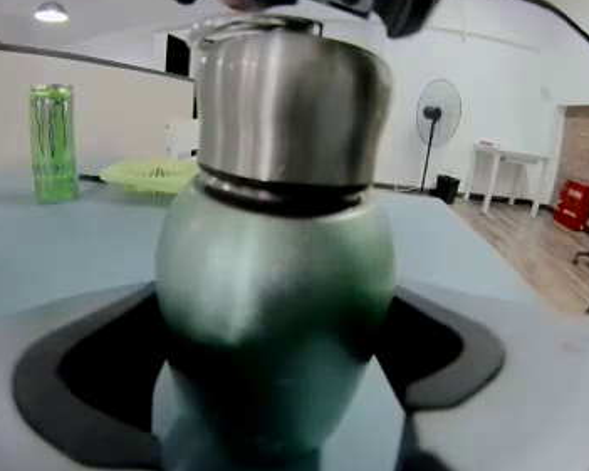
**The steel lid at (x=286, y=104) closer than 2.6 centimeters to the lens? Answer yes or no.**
no

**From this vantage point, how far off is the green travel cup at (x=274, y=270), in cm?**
7.4 centimeters

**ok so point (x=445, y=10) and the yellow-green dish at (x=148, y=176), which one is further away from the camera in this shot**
point (x=445, y=10)

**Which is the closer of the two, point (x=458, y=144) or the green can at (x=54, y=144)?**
the green can at (x=54, y=144)

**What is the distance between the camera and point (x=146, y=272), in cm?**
17.3 centimeters

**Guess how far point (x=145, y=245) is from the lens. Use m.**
0.203 meters

